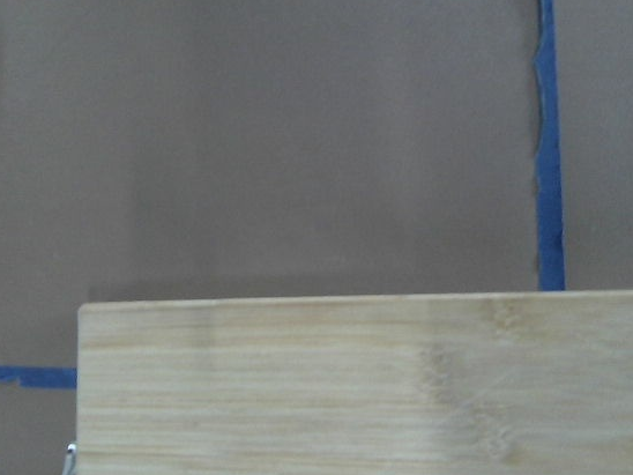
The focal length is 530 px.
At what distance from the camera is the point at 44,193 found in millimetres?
267

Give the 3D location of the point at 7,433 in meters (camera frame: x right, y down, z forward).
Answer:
(-0.155, 0.099, 0.263)

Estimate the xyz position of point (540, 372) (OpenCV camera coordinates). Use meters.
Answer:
(0.089, 0.054, 0.214)

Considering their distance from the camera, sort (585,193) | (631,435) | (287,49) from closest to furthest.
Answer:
(631,435)
(585,193)
(287,49)

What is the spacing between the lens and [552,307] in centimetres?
21.6

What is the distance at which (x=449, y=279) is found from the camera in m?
0.232

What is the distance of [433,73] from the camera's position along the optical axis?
24.1 centimetres

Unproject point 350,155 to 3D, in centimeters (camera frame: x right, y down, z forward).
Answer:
(1.5, -3.7, 24.4)

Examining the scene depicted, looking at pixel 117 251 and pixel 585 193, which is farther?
pixel 117 251

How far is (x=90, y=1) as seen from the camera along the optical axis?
0.894 ft

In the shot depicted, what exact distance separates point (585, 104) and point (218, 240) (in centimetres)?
17.1

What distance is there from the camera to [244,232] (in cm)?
24.8

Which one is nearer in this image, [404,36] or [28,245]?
[404,36]

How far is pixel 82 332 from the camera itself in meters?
0.247

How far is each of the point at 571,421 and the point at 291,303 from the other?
0.121 metres

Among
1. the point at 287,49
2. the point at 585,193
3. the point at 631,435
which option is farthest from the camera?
the point at 287,49

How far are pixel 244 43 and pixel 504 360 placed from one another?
0.607 ft

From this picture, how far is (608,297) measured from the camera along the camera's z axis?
8.41 inches

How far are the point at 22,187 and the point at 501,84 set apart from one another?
237 mm

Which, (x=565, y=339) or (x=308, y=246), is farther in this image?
(x=308, y=246)

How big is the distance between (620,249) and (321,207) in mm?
126

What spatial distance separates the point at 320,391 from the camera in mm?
227
